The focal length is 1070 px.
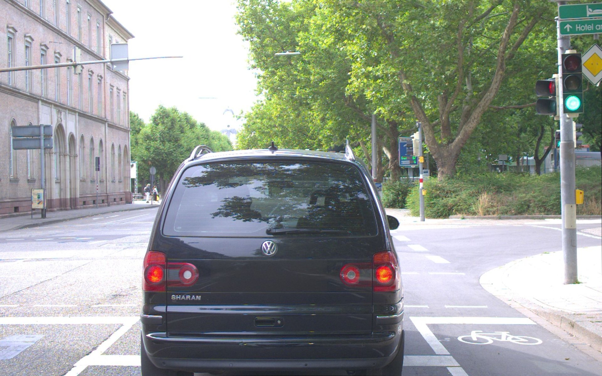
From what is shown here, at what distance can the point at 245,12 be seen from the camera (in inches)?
2320

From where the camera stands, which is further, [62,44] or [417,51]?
[62,44]

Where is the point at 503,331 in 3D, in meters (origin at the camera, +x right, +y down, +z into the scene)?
(2.06, 1.48, 10.87)

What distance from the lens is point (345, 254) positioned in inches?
256

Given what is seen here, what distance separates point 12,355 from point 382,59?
3509 centimetres

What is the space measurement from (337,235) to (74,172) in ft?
185

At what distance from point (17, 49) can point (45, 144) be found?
453cm

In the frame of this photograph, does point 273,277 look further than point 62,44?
No

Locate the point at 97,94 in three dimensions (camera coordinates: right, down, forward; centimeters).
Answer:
(-1279, -568, 6841)

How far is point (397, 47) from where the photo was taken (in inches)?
1511

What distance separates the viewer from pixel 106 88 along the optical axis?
71.1m

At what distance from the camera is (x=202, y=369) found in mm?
6437

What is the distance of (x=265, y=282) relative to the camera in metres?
6.47

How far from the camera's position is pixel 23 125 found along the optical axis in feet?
166

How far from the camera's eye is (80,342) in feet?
33.3

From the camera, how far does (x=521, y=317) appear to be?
11957mm

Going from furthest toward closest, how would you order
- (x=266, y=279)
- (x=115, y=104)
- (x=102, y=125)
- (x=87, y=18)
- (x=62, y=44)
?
1. (x=115, y=104)
2. (x=102, y=125)
3. (x=87, y=18)
4. (x=62, y=44)
5. (x=266, y=279)

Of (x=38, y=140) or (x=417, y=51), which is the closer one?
(x=417, y=51)

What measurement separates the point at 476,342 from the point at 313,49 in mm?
45554

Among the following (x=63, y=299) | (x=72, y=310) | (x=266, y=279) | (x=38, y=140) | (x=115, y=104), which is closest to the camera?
(x=266, y=279)

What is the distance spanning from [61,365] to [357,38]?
36.6 metres

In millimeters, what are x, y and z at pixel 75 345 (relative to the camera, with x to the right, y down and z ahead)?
(-2064, 1476, 9906)

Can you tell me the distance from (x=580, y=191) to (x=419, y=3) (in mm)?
10158
